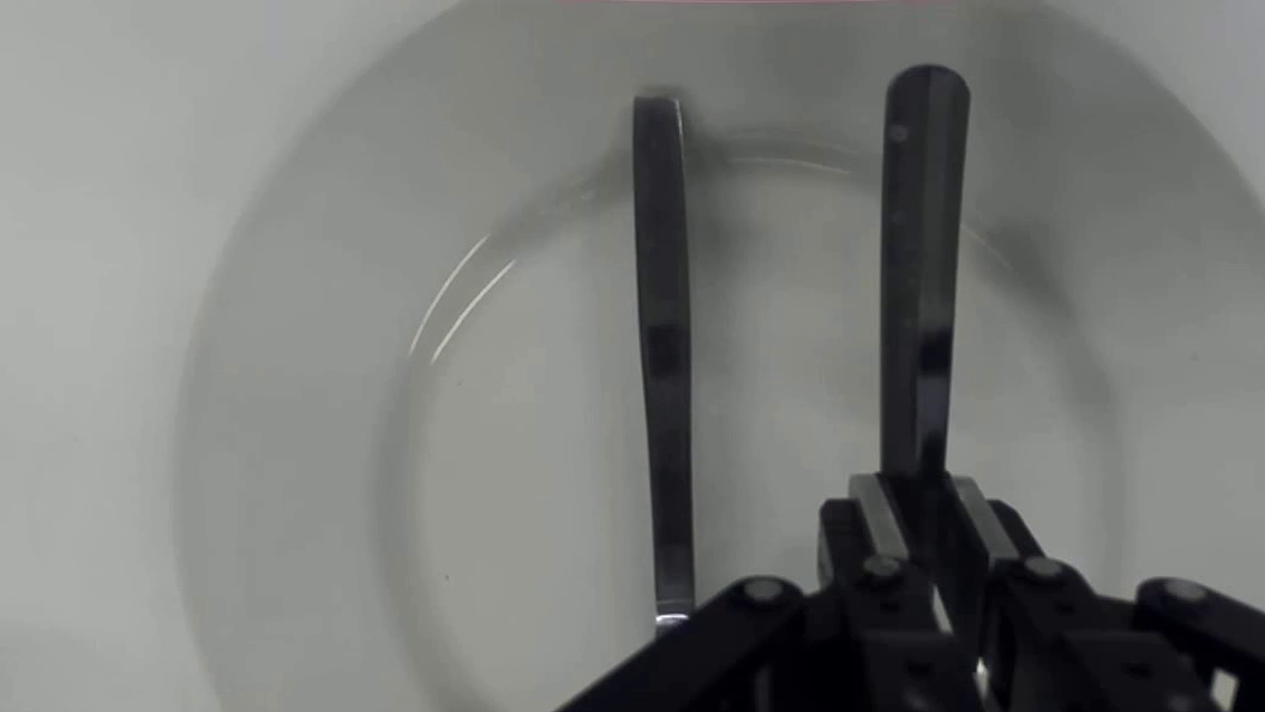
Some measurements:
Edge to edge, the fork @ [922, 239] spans 1.5 cm.
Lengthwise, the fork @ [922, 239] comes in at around 7.9 cm.
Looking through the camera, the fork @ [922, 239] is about 15.8 cm away.
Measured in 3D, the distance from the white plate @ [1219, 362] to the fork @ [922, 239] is 7.8 cm.
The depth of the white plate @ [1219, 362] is 18.2 cm.
